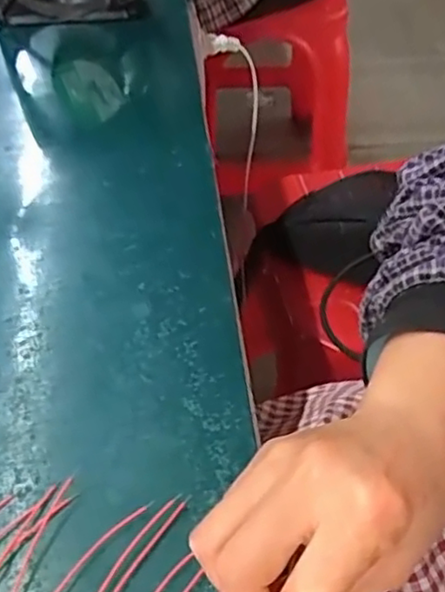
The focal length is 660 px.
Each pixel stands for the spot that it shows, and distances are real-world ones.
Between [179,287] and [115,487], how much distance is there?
0.13m

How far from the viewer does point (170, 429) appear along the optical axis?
329 millimetres

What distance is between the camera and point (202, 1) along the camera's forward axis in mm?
1121

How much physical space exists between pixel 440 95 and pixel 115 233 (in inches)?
69.69

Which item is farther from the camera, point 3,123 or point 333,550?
point 3,123

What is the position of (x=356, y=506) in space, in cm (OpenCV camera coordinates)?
(4.6, 7.3, 21.6)

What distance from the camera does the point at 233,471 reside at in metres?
0.31

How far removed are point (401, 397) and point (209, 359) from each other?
11.5 centimetres

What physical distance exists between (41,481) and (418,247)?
22.4 cm

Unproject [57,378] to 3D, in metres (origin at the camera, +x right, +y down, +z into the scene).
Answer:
(-0.087, 0.046, 0.354)

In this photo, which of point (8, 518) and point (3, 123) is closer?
point (8, 518)

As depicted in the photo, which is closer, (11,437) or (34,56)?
(11,437)

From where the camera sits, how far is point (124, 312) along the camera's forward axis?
386 mm

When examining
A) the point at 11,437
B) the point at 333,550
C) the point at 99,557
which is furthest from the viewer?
the point at 11,437

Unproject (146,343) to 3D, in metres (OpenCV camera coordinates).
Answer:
(-0.042, 0.028, 0.369)

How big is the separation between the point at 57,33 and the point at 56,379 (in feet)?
1.18

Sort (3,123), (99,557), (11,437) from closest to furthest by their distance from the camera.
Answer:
(99,557), (11,437), (3,123)

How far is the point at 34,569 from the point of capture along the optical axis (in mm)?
282

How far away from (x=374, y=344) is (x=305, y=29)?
102.7cm

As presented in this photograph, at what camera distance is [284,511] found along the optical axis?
228 mm

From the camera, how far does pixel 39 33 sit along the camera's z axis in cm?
59.8

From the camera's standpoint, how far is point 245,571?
223mm

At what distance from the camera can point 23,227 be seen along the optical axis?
1.421 feet
